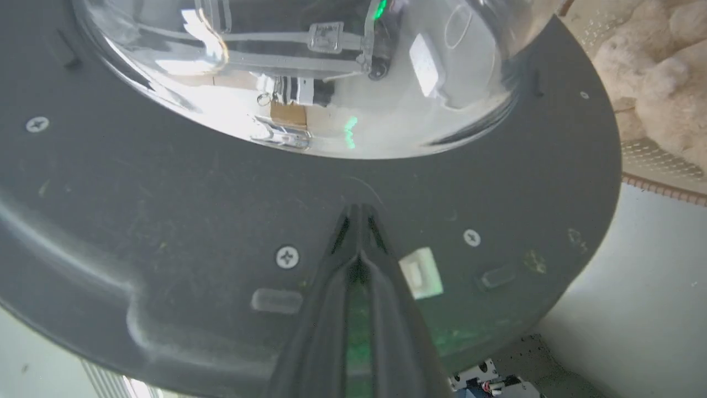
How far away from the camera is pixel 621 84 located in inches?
12.23

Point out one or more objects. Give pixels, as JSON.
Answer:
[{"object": "glass bowl", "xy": [304, 72]}]

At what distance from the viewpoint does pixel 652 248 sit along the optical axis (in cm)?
37.6

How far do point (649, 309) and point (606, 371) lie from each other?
0.466 feet

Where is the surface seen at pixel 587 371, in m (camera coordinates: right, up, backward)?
(0.427, -0.323, -0.465)

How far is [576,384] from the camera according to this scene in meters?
0.42

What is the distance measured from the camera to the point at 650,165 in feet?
0.95

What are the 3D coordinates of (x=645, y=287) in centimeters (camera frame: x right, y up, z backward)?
(44.4, -14.1, -38.4)

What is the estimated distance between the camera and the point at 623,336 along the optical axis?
40.8 centimetres

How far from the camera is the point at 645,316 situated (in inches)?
15.03

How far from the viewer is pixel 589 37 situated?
0.34m

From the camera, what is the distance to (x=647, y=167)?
28.7 centimetres
